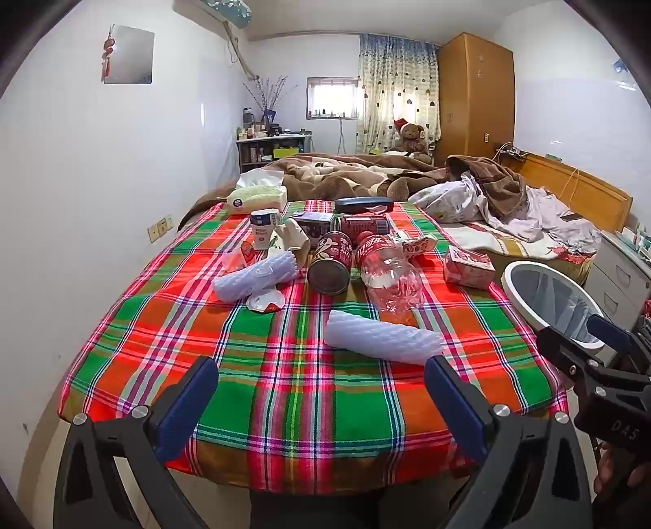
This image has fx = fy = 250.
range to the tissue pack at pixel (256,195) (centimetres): 55.6
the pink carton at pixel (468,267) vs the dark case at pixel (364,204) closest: pink carton
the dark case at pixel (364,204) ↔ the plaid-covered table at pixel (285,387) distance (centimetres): 47.4
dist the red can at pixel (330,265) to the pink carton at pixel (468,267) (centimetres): 19.4
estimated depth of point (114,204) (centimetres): 86.0
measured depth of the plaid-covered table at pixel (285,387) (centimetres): 19.8
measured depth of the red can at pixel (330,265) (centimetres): 28.6
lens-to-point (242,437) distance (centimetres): 15.7
